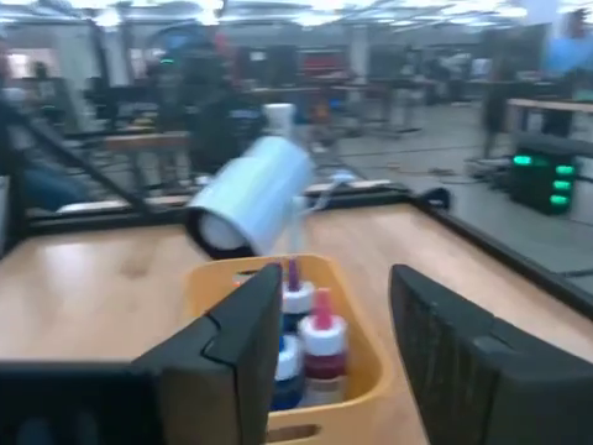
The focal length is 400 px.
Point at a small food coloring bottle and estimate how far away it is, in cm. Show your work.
Pixel: (321, 326)
Edge pixels: (304, 347), (346, 347)
Size in pixels = 346 - 304 = 42 px
True size ≈ 2.7 cm
Distance = focal length × true size / size in pixels = 400 × 2.7 / 42 = 25.7 cm
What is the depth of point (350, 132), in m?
4.102
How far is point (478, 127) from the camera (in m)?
4.143
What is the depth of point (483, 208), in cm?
338.9
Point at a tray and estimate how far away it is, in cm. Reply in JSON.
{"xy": [330, 424], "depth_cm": 21.9}
